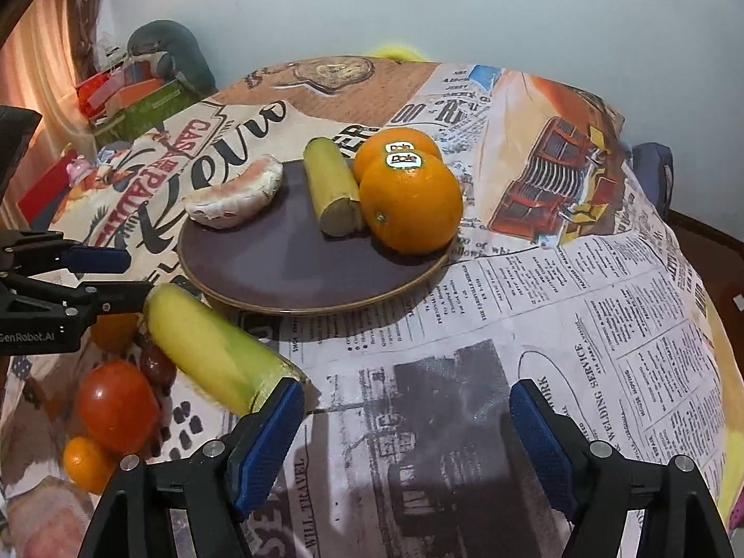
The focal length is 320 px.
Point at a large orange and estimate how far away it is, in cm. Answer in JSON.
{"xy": [410, 195], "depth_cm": 15.6}
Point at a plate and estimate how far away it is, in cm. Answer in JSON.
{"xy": [274, 262], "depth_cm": 19.0}
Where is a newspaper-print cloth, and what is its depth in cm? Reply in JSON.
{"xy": [407, 485], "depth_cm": 12.1}
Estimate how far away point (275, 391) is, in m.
0.10
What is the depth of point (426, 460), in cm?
12.7
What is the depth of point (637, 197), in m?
0.26
